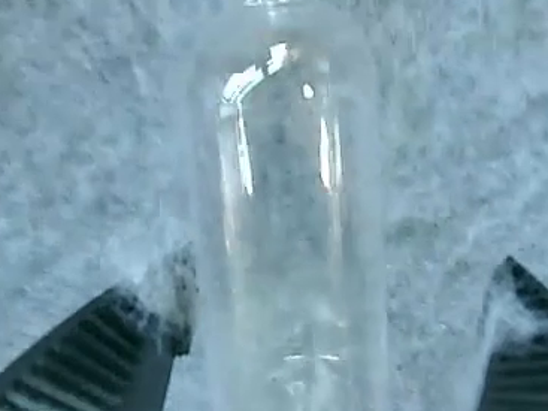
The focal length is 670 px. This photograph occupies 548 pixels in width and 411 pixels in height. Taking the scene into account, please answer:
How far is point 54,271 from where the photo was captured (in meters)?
0.18

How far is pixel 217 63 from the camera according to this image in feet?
0.51

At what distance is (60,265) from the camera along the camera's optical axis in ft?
0.59

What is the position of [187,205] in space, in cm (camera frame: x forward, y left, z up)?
(16.9, 2.2, 0.0)

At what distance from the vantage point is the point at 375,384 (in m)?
0.18

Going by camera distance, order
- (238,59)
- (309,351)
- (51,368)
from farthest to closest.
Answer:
(309,351)
(238,59)
(51,368)

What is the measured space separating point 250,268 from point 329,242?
2.1 cm

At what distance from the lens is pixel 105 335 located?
106 millimetres

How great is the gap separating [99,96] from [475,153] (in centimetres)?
9.2

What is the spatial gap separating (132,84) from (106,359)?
3.16 inches

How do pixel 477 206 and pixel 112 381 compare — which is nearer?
pixel 112 381

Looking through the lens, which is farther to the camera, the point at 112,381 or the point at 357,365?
the point at 357,365

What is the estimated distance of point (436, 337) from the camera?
0.18 meters

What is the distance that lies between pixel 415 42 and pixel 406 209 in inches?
1.60

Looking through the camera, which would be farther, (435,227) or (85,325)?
(435,227)

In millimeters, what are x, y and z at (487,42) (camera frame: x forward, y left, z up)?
(154, -48, 36)

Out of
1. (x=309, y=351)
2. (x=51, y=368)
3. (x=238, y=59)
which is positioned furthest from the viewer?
(x=309, y=351)

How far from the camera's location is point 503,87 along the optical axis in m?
0.16

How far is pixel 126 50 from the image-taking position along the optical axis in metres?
0.16

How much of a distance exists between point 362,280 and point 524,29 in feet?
0.23

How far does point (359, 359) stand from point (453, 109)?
0.223 ft

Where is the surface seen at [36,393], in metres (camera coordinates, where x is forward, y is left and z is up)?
(0.092, 0.033, -0.026)

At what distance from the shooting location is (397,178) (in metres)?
0.17
